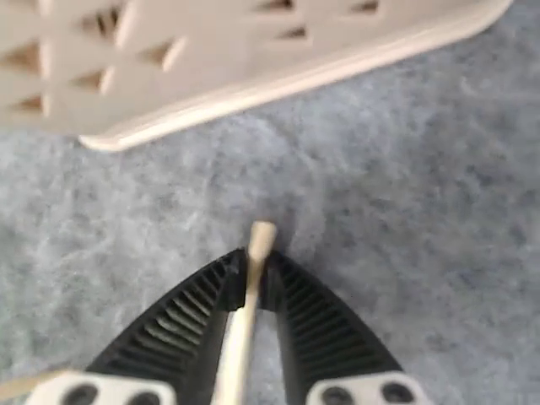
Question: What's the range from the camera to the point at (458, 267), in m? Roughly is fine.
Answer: The point at (458, 267) sits about 0.11 meters away.

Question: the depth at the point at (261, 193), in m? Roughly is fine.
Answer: Approximately 0.12 meters.

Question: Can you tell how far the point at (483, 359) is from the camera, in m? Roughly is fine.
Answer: I'd say 0.11 meters.

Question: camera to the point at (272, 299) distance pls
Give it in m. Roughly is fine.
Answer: Close to 0.11 meters.

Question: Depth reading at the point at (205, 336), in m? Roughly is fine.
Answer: Approximately 0.09 meters.

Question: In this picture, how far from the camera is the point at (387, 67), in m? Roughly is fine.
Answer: 0.11 meters, roughly.

